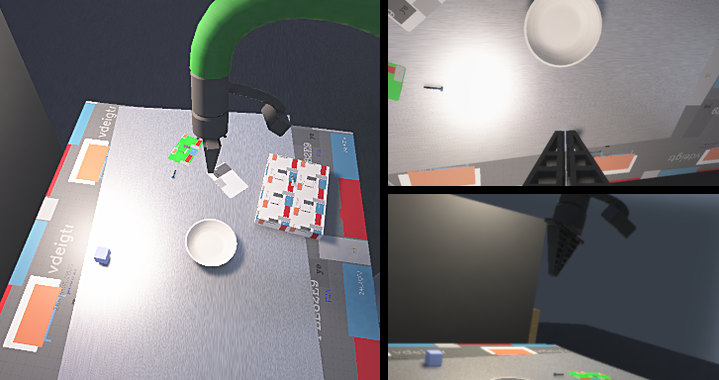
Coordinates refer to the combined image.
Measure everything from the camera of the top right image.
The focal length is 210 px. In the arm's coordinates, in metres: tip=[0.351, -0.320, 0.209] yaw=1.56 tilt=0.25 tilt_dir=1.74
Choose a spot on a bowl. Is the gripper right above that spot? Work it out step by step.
Bowl: pixel (562, 26)
Going straight down, the gripper lands at: (529, 40)
Gap right in the image ≈ 0.048 m
Gap up in the image ≈ 0.010 m
Image right, in the arm's axes = (cos(yaw), sin(yaw)) = (cos(1.56), sin(1.56)) = (0.011, 1.000)
Image up, in the arm's axes = (-sin(yaw), cos(yaw)) = (-1.000, 0.011)
Move = gap right * image right + gap up * image up = 0.048 * (0.011, 1.000) + 0.010 * (-1.000, 0.011) = (-0.009, 0.048) m
New position = tip + move = (0.351, -0.320) + (-0.009, 0.048) = (0.342, -0.272) m
Length of the move = sqrt((-0.009)^2 + 0.048^2) = 0.049 m
Lined up (within 0.02 m)? 0.049 >= 0.02, so no
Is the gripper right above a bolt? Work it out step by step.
Bolt: pixel (434, 88)
Going straight down, the gripper lands at: (529, 40)
Gap right in the image ≈ -0.132 m
Gap up in the image ≈ -0.057 m
Image right, in the arm's axes = (cos(yaw), sin(yaw)) = (cos(1.56), sin(1.56)) = (0.011, 1.000)
Image up, in the arm's axes = (-sin(yaw), cos(yaw)) = (-1.000, 0.011)
Move = gap right * image right + gap up * image up = -0.132 * (0.011, 1.000) + (-0.057) * (-1.000, 0.011) = (0.056, -0.133) m
New position = tip + move = (0.351, -0.320) + (0.056, -0.133) = (0.407, -0.453) m
Length of the move = sqrt(0.056^2 + (-0.133)^2) = 0.144 m
Lined up (within 0.02 m)? 0.144 >= 0.02, so no
